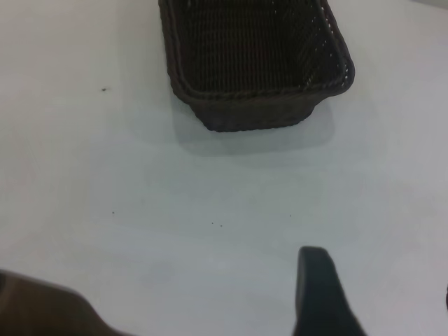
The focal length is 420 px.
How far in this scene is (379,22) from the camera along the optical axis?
65.4 cm

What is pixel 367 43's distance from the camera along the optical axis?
2.058 ft

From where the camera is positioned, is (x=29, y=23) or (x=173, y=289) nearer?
(x=173, y=289)

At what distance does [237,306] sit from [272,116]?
21.3 centimetres

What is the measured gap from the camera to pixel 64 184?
0.473 m

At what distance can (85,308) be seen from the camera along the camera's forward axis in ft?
1.340

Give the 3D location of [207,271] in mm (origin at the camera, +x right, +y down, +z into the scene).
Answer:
(-13, 102, 435)

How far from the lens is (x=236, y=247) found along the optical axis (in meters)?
0.451

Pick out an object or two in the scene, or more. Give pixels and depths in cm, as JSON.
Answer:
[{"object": "basket", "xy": [252, 64], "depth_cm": 57.6}]

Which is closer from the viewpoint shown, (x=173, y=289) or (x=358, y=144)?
(x=173, y=289)

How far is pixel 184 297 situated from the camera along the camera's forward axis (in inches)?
16.52

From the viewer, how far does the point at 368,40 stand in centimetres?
63.1

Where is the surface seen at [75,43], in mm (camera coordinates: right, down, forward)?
(-195, -173, 580)

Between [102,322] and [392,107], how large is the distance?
1.445 feet

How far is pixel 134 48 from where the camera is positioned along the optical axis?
585 mm

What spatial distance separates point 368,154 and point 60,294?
15.03 inches

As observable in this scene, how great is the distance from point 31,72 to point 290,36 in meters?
0.343

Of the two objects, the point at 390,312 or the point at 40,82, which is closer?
the point at 390,312
